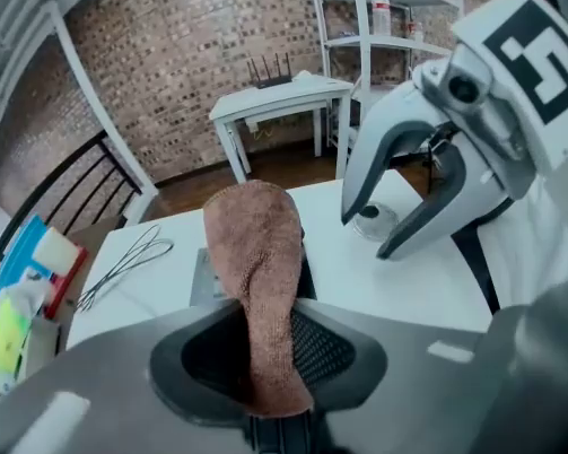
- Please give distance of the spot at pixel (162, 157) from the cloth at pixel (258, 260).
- About 2048mm
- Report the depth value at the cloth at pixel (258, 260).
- About 103mm
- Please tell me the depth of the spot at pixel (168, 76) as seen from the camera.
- About 946mm
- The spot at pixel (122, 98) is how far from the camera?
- About 919mm
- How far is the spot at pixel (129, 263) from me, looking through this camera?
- About 212mm
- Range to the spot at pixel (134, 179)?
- About 1471mm
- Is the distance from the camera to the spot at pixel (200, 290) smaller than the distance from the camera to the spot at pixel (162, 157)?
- Yes
